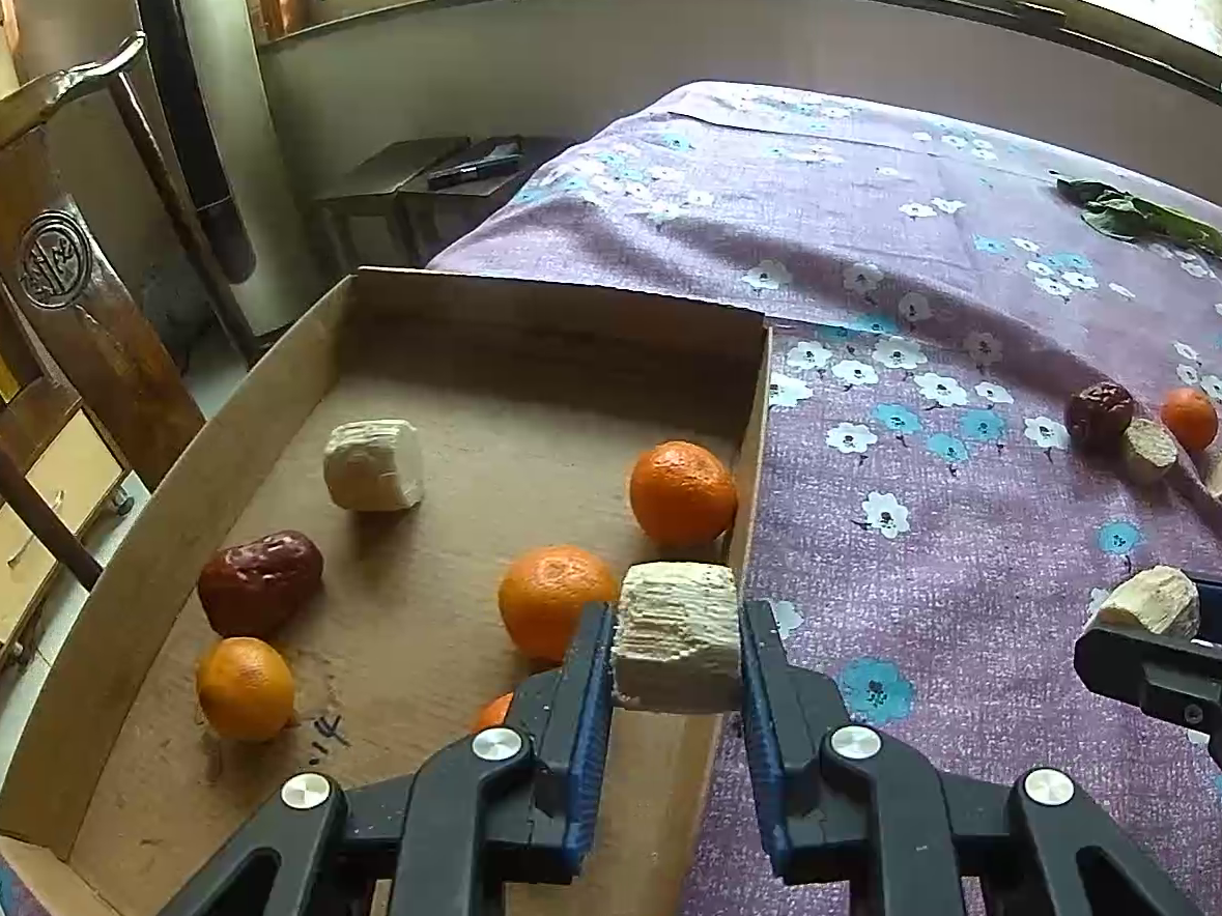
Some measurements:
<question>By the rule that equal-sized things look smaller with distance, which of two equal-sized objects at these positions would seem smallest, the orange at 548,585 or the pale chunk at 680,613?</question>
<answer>The orange.</answer>
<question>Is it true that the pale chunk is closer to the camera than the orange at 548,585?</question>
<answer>Yes.</answer>
